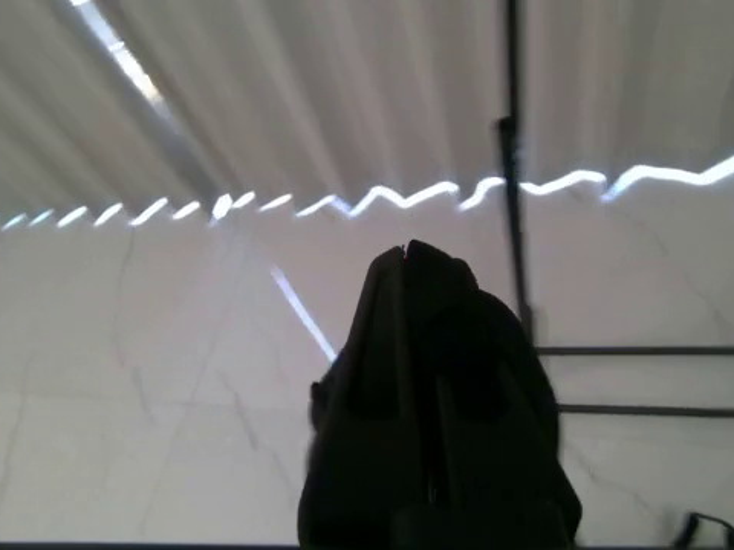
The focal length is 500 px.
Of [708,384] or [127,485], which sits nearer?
[708,384]

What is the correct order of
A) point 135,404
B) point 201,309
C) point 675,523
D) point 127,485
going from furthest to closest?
1. point 201,309
2. point 135,404
3. point 127,485
4. point 675,523

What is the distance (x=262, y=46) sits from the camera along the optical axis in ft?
4.25

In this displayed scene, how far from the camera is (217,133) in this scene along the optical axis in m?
1.55

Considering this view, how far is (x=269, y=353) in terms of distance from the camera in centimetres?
139.9

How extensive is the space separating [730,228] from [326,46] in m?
1.12

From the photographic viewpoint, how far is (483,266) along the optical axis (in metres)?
1.38

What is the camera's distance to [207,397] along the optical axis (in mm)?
1361

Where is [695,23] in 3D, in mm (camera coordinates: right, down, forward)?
(697, -535, 1053)

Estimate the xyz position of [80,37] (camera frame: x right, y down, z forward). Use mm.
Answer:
(-790, -656, 1360)

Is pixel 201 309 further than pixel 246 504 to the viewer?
Yes

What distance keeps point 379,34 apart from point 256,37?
12.82 inches

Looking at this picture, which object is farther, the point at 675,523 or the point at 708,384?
the point at 708,384

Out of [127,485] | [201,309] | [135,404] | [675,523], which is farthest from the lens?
[201,309]

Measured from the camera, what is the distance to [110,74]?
4.710 feet

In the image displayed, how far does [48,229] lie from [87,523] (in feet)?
4.26

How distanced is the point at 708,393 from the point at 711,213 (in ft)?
1.66

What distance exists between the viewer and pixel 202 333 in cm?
150.3

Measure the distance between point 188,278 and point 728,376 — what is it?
1506 millimetres

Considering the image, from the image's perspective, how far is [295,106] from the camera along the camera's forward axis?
4.651ft

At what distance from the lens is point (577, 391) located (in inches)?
43.96

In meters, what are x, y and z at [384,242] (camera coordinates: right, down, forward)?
(0.054, -0.099, 1.522)

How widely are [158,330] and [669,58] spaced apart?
155.7cm
